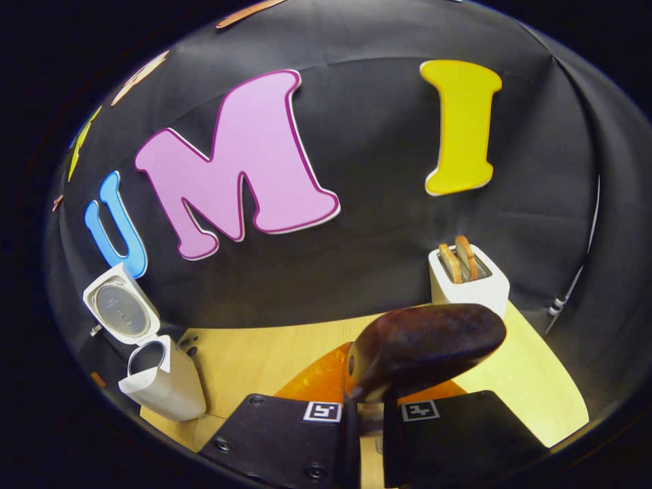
Can you tell me which is farther away, the surface at column 508, row 185 or the dark wooden spoon at column 425, row 350?
the surface at column 508, row 185
Please determine whether the white chopstick holder at column 468, row 287 is closer to the camera than the surface at column 252, row 286.
yep
Where along the depth axis is the surface at column 549, row 233, counting from the camera?
0.303 metres
